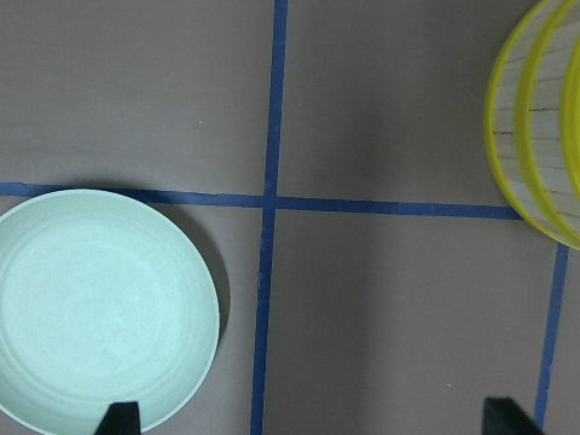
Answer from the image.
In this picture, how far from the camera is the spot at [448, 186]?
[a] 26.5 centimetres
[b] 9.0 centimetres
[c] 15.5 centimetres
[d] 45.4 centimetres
d

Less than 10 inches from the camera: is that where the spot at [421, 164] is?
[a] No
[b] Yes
a

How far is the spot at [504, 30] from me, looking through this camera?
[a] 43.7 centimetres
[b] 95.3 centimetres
a

